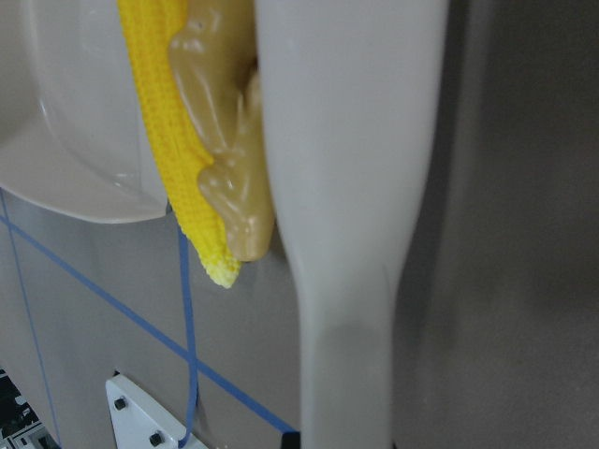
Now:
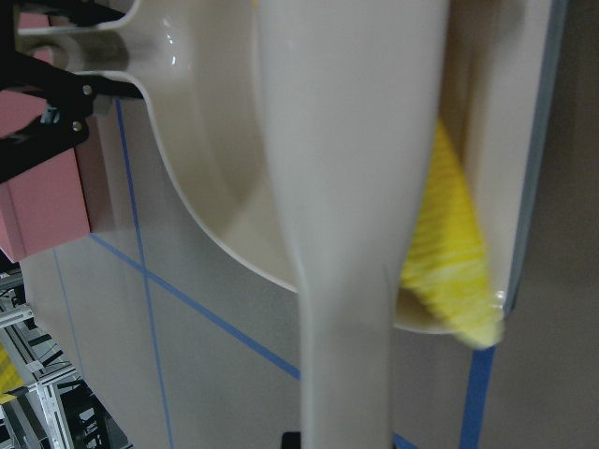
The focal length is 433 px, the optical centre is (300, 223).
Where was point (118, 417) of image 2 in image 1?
[11, 374]
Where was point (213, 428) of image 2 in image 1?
[68, 362]
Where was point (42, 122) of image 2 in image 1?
out of view
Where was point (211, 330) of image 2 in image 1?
[54, 270]
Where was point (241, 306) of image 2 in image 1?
[67, 243]
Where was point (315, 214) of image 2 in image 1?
moved
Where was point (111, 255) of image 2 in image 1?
out of view
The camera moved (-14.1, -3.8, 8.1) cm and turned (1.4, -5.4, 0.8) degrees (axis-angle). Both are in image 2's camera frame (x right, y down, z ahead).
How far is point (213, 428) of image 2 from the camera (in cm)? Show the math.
Same point in image 1: (68, 362)
Lens distortion: small
Corrected for the turn = (68, 362) rotated by (-1.4, 5.4, -0.8) degrees = (118, 370)
Parallax in x = 118 - 213 = -95 px
Pixels from centre = 118 - 300 = -182 px
Depth = (focal length * move right - pixels from centre * move ahead) / parallax = (433 * (-14.1) - (-182) * 8.1) / (-95) = (-6105.3 - (-1474.2)) / (-95) = -4631.1 / (-95) = 48.7 cm
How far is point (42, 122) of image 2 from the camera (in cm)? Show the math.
Same point in image 1: out of view, so can't triangulate
Depth by eye ~ 20.0 cm
